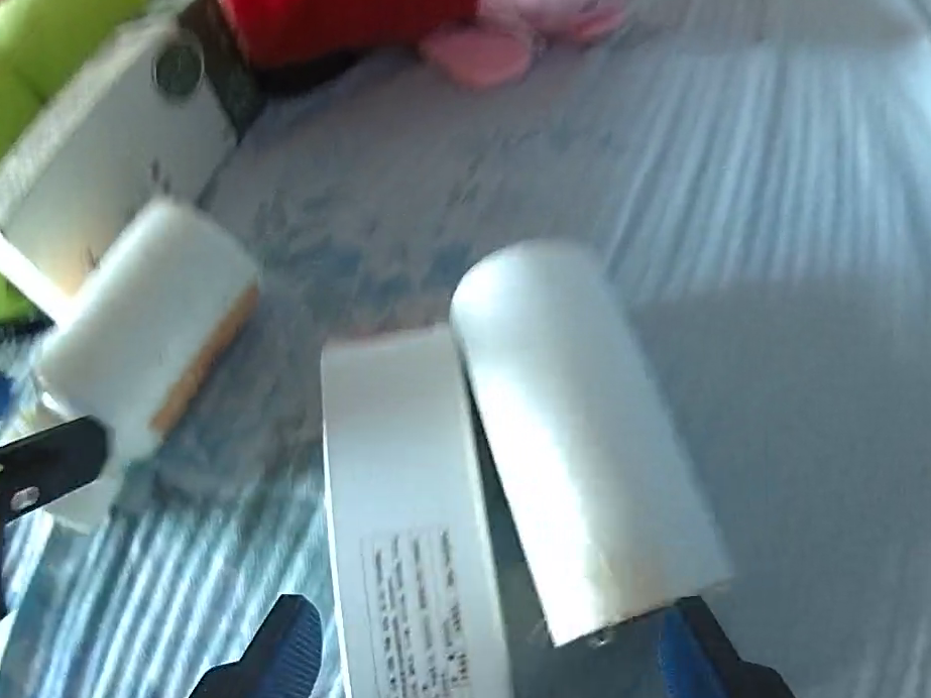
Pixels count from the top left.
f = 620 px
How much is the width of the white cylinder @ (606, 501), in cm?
4.7 cm
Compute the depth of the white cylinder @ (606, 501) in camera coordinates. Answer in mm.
144 mm
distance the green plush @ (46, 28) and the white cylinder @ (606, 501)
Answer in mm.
314 mm
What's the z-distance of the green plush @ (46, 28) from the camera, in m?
0.184 m
